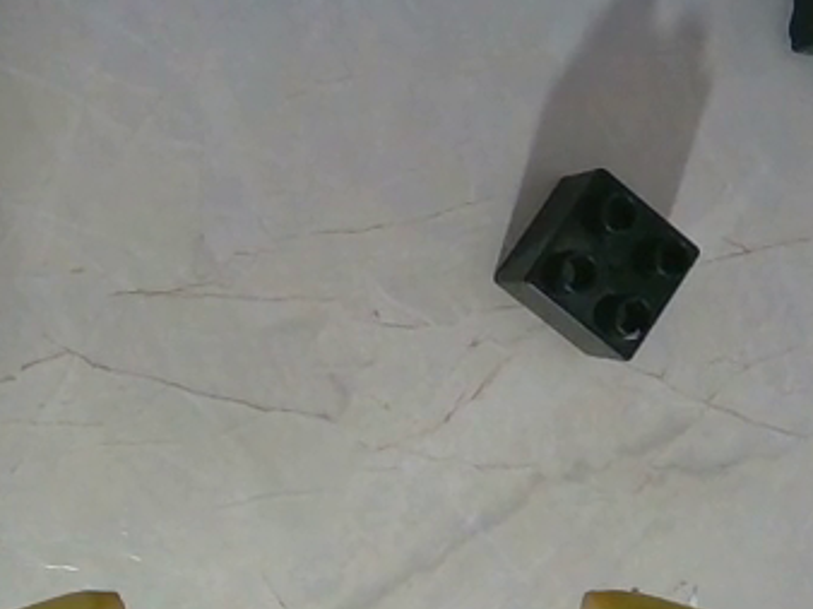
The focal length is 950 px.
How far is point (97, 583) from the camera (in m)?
0.203
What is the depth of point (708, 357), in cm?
23.6
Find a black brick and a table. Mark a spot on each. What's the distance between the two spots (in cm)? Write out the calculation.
Black brick: at (600, 263), depth: about 20.7 cm
Table: at (70, 188), depth: about 20.2 cm
Offset in the image plane: about 11.6 cm
Depth offset = 20.7 - 20.2 = 0.5 cm
Straight-line distance = sqrt(offset in the image plane^2 + depth offset^2) = sqrt(11.6^2 + 0.5^2) = 11.6 cm
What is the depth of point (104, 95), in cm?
20.4
